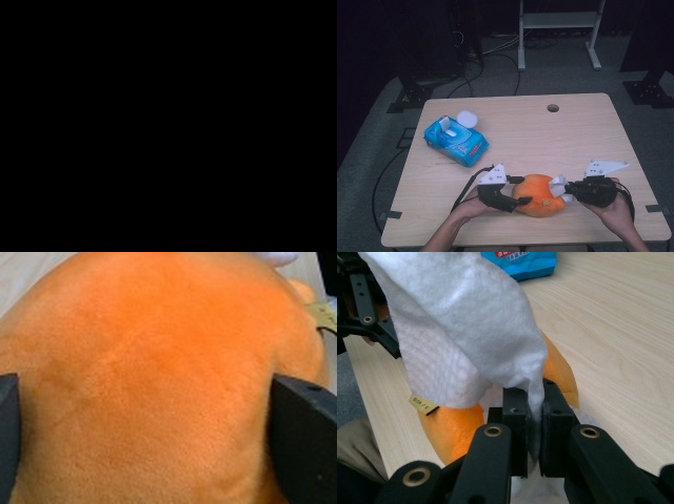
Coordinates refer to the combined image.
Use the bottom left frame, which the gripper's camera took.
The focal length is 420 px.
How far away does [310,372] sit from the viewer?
111 millimetres

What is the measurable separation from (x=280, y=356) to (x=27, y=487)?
66mm

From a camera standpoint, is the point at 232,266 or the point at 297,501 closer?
the point at 297,501

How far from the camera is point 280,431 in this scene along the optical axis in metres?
0.096

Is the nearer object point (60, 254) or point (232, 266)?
point (232, 266)

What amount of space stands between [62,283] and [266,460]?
6.6cm

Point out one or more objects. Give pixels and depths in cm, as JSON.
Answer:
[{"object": "plush", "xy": [150, 404], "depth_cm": 9.0}]

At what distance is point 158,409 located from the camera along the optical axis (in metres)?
0.090

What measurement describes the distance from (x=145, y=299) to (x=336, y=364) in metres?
0.223

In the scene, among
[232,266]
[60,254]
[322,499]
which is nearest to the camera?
[322,499]

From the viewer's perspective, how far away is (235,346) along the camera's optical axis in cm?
9.8

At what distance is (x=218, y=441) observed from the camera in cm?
9.0

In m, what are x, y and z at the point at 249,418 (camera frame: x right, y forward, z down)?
(0.017, 0.095, 0.009)

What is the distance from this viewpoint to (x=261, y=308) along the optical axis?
0.106 m

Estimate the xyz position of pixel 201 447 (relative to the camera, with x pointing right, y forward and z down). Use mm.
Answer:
(6, 89, 14)

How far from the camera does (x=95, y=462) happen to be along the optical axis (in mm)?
87

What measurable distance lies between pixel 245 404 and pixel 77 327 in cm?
4.2

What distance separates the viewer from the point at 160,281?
0.333 ft
